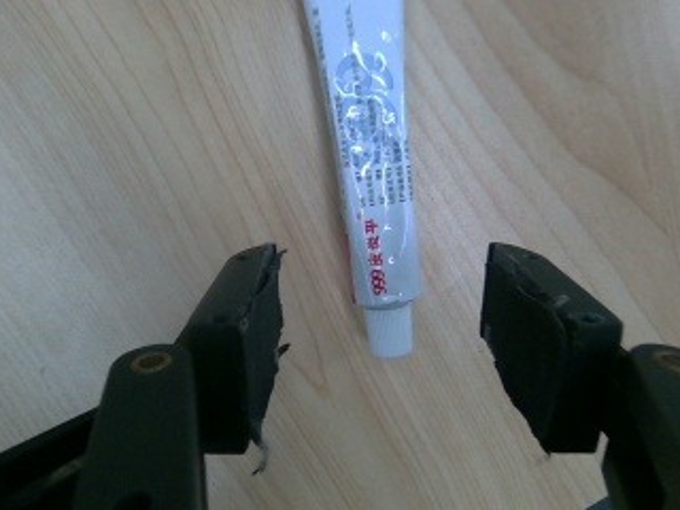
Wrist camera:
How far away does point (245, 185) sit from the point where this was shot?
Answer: Close to 142 mm.
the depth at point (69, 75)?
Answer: 130 mm.
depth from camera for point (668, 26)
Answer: It's roughly 150 mm from the lens.
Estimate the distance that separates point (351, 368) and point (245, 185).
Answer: The distance is about 70 mm.
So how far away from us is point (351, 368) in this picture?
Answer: About 157 mm from the camera.
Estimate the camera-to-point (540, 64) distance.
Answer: Around 147 mm.
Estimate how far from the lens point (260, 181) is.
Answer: That's 142 mm.
